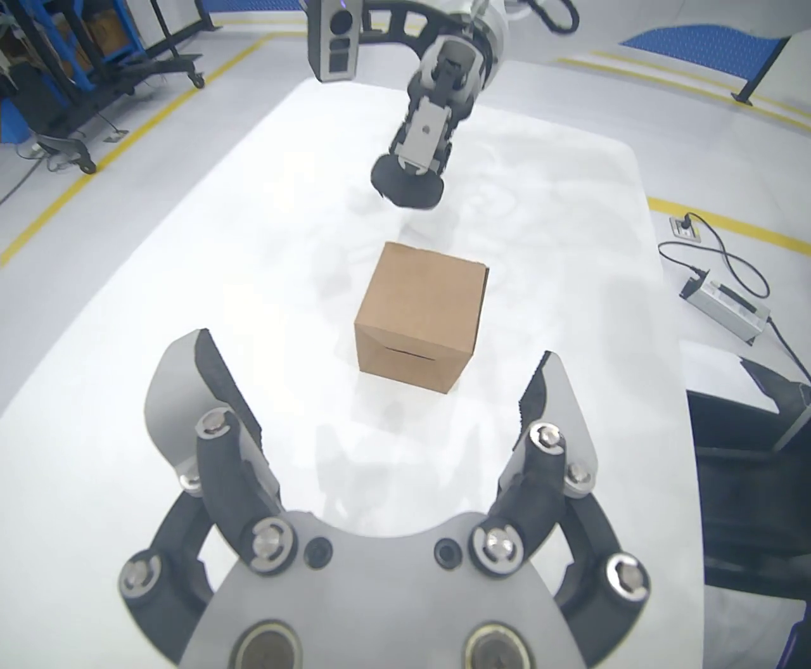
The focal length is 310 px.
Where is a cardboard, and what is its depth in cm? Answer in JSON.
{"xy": [421, 307], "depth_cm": 21.1}
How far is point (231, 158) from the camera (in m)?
0.42
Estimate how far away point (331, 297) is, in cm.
31.0
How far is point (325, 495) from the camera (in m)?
0.22
